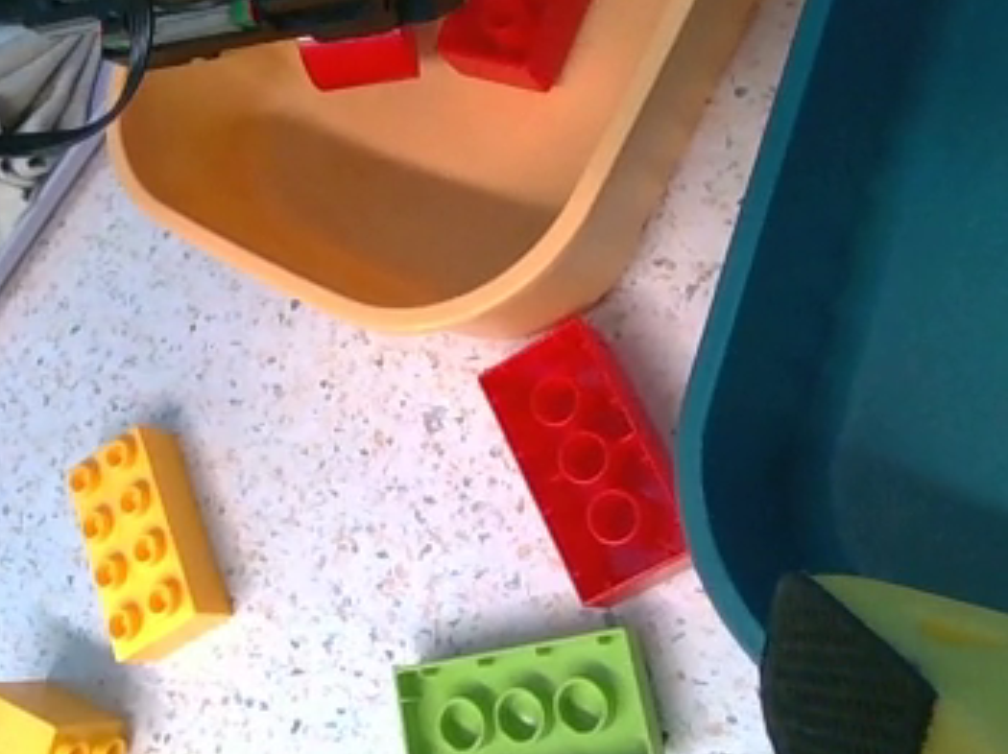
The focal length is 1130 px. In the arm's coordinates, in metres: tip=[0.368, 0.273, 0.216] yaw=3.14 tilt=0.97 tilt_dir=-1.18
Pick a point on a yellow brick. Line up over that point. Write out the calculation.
Yellow brick: pixel (156, 577)
Spot straight below the gripper: (805, 671)
Offset right in the picture ≈ -0.175 m
Offset up in the picture ≈ 0.029 m
Picture right, in the arm's axes = (cos(yaw), sin(yaw)) = (cos(3.14), sin(3.14)) = (-1.000, 0.002)
Picture up, in the arm's axes = (-sin(yaw), cos(yaw)) = (-0.002, -1.000)
Move = offset right * picture right + offset up * picture up = -0.175 * (-1.000, 0.002) + 0.029 * (-0.002, -1.000) = (0.175, -0.029) m
Target = tip + move = (0.368, 0.273) + (0.175, -0.029) = (0.543, 0.244) m
Distance to move = sqrt(0.175^2 + (-0.029)^2) = 0.177 m
Lined up already (within 0.02 m)? 0.177 >= 0.02, so no
